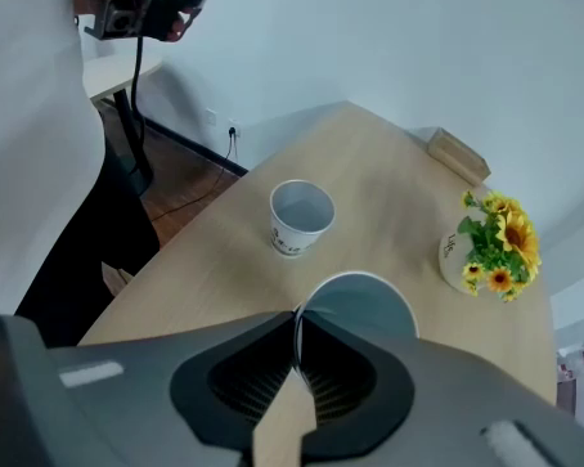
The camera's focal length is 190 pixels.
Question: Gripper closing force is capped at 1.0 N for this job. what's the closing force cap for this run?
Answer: The closing force is capped at 1.0 N.

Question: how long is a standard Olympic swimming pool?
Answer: An Olympic pool is 50 metres long.

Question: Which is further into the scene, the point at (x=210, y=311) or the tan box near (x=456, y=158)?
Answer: The tan box near (x=456, y=158).

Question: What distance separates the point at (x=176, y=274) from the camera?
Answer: About 22.2cm.

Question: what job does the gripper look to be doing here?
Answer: handling cups on a table

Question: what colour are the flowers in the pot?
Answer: The flowers are mostly yellow.

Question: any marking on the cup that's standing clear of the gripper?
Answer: dark printed lettering near the base

